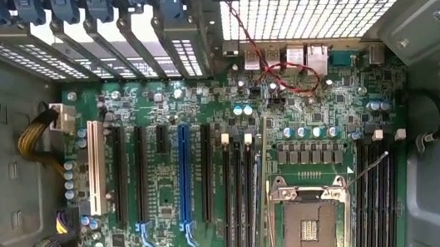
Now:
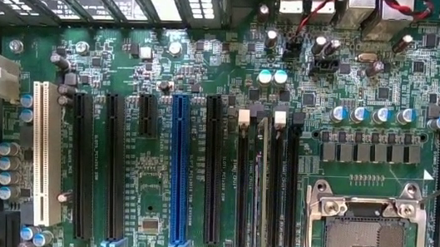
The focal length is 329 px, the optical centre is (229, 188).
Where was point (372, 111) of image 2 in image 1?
[310, 129]
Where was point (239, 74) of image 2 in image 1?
[221, 108]
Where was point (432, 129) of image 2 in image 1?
[351, 139]
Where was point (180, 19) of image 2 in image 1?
[179, 74]
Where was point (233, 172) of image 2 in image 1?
[220, 174]
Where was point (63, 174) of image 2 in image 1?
[106, 180]
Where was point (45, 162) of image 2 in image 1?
[96, 173]
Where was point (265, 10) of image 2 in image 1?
[235, 67]
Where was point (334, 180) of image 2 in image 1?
[287, 176]
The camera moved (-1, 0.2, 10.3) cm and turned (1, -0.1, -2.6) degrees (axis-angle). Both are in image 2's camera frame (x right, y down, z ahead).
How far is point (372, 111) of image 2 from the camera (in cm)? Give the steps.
Same point in image 1: (310, 129)
Lens distortion: small
With the camera's turn undone = (310, 129) rotated by (-1, 0.1, 2.6) degrees = (313, 139)
Parallax in x = 313 - 372 = -59 px
Pixels from centre = 313 - 229 = 84 px
Depth = (focal length * move right - pixels from centre * move ahead) / parallax = (329 * (-1) - 84 * 10.3) / (-59) = (-329 - 865.2) / (-59) = -1194.2 / (-59) = 20.2 cm
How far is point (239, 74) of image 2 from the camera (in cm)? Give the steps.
Same point in image 1: (221, 108)
Lens distortion: small
With the camera's turn undone = (221, 108) rotated by (-1, 0.1, 2.6) degrees = (225, 114)
Parallax in y = 114 - 74 = 40 px
Pixels from centre = 114 - 188 = -74 px
Depth = (focal length * move down - pixels from centre * move ahead) / parallax = (329 * 0.2 - (-74) * 10.3) / 40 = (65.8 - (-762.2)) / 40 = 828 / 40 = 20.7 cm
